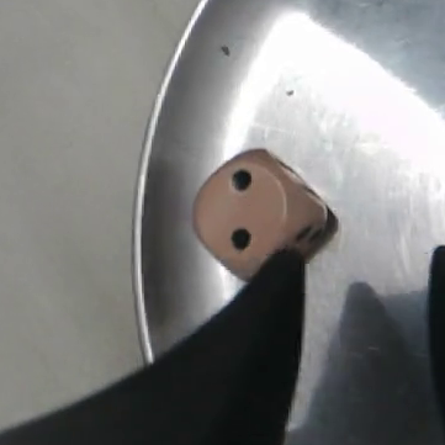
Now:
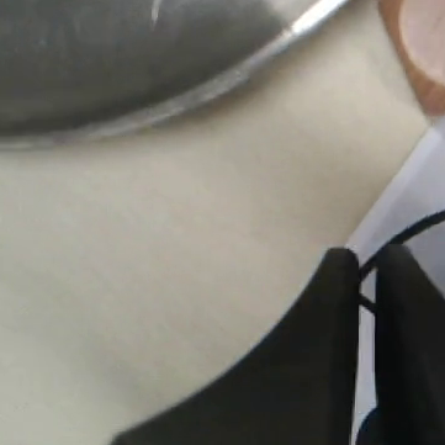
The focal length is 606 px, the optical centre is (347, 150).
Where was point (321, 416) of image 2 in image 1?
on the gripper
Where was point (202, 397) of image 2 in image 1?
on the gripper
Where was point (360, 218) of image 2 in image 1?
out of view
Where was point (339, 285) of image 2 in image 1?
on the gripper
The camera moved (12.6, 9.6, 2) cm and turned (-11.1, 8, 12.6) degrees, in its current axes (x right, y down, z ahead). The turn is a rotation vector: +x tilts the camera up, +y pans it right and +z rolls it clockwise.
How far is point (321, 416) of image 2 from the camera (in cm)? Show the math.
In image 1: it moves with the camera, so can't triangulate
Depth by eye ≈ 6.0 cm
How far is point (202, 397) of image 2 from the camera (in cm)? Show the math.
In image 1: it moves with the camera, so can't triangulate
Depth by eye ≈ 6.5 cm
